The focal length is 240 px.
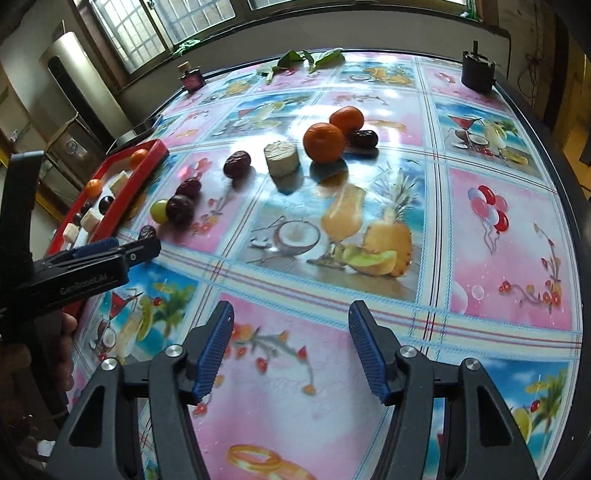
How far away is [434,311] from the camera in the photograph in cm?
11.3

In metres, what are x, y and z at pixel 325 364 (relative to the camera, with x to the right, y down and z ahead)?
(0.017, 0.068, 0.115)

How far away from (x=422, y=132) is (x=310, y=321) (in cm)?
20.8

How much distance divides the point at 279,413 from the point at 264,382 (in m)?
0.02

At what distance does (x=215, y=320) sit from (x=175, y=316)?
8.2cm

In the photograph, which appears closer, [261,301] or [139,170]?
[261,301]

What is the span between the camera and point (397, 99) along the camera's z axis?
24.0 centimetres

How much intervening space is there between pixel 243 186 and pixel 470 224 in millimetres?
191

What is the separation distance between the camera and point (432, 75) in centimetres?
26.9

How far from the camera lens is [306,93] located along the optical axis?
0.961 ft

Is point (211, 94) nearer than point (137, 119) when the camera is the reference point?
Yes

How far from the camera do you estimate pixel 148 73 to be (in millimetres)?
1137

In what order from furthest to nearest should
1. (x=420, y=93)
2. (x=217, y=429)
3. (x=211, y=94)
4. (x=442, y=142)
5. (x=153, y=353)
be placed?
1. (x=211, y=94)
2. (x=420, y=93)
3. (x=442, y=142)
4. (x=153, y=353)
5. (x=217, y=429)

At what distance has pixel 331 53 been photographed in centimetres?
35.0

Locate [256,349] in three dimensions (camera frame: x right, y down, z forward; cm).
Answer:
(-2.3, 6.5, 12.8)

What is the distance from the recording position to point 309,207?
176mm

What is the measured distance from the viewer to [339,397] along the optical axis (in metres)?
0.10

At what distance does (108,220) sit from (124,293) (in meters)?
0.10

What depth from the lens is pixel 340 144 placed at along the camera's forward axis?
17.9 cm

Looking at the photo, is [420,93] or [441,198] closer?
[441,198]

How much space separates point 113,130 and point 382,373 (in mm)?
2161

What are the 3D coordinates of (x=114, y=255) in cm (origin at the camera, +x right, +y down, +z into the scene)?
(-11.5, 0.9, 11.8)

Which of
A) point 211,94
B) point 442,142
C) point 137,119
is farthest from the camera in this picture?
point 137,119
